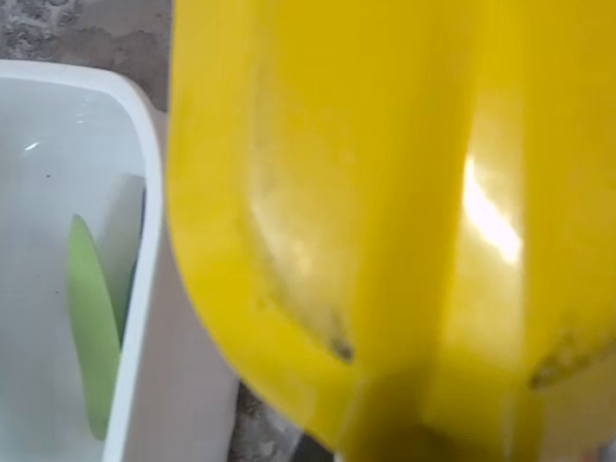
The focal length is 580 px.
the surface at <94, 164> vs the surface at <183, 80> depth delta:
282 mm
the surface at <183, 80> distance from the surface at <94, 164>:
301 mm
camera-to-surface at <1, 385> distance:
392 mm
